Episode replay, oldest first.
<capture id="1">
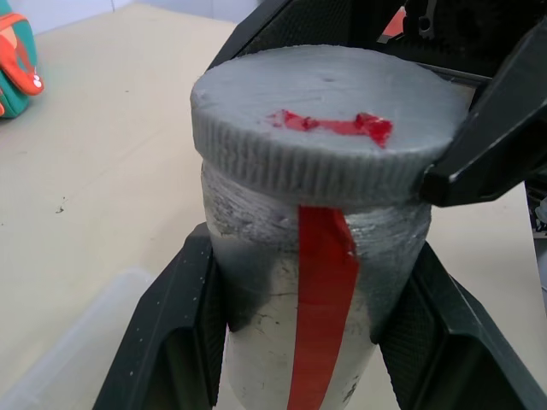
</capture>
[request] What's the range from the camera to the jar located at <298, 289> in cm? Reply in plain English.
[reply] The estimated depth of the jar located at <298, 289> from the camera is 6.0 centimetres.
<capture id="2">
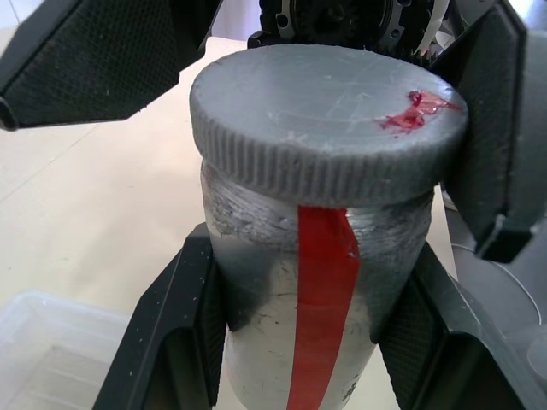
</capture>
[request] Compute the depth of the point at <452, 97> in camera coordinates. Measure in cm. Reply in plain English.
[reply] The estimated depth of the point at <452, 97> from the camera is 6.1 centimetres.
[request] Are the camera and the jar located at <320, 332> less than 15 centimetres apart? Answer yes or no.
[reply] yes
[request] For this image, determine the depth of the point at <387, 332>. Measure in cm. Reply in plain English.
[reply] Relative to the camera, the point at <387, 332> sits at a depth of 7.7 centimetres.
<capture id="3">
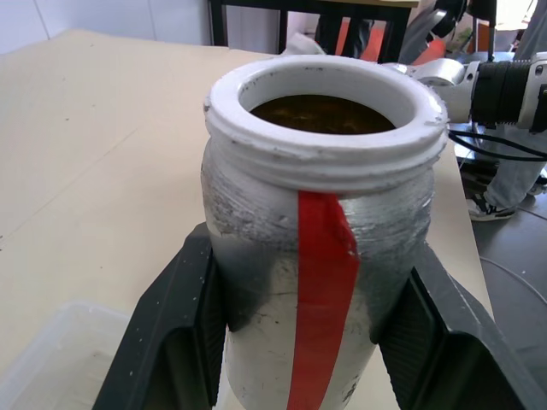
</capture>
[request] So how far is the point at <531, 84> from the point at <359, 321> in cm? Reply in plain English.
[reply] The straight-line distance between the point at <531, 84> and the point at <359, 321> is 31.8 centimetres.
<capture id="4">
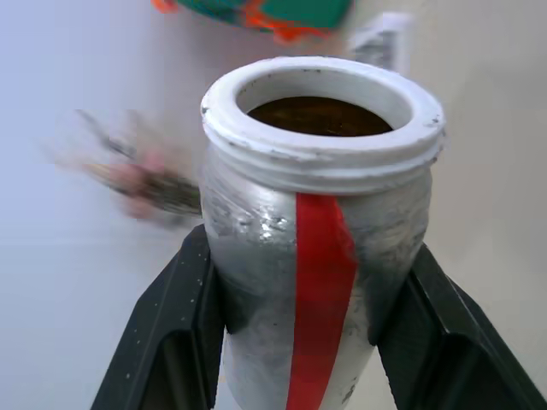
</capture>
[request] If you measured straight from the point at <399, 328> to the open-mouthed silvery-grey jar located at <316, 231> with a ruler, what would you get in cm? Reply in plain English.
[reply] In the real scene, the point at <399, 328> and the open-mouthed silvery-grey jar located at <316, 231> are separated by 3.4 centimetres, point to point.
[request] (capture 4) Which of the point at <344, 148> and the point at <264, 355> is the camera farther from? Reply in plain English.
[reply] Between the point at <344, 148> and the point at <264, 355>, the one lying at greater depth is the point at <264, 355>.
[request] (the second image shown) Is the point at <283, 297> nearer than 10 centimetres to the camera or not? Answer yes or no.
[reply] yes
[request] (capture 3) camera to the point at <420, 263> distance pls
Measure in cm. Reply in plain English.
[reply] From the lens, the point at <420, 263> is about 7.0 centimetres away.
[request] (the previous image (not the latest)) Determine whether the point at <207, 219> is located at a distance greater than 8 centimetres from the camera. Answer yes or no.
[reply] no
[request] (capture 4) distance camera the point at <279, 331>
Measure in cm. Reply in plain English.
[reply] The camera is separated from the point at <279, 331> by 6.9 centimetres.
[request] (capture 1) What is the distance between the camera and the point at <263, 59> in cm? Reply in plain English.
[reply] The photo places the point at <263, 59> at a depth of 7.0 centimetres.
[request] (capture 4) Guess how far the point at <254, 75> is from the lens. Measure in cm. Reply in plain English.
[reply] The distance from the camera to the point at <254, 75> is 6.6 centimetres.
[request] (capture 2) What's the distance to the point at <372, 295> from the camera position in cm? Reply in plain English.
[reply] The point at <372, 295> appears at a camera distance of 6.2 centimetres.
